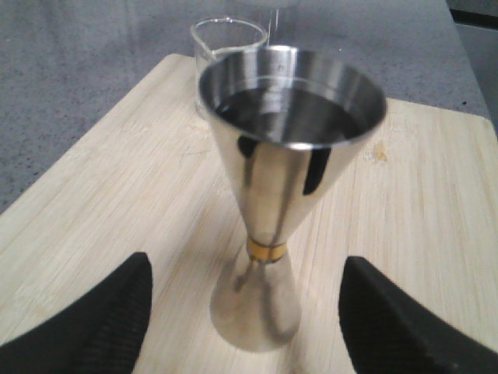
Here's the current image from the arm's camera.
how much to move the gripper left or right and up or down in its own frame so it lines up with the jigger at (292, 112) right by 0.01m / up by 0.05m
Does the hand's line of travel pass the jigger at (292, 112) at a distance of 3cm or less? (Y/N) N
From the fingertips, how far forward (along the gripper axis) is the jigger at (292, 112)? 0.02m
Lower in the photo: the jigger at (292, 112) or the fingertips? the fingertips
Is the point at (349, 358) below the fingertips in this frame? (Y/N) Y
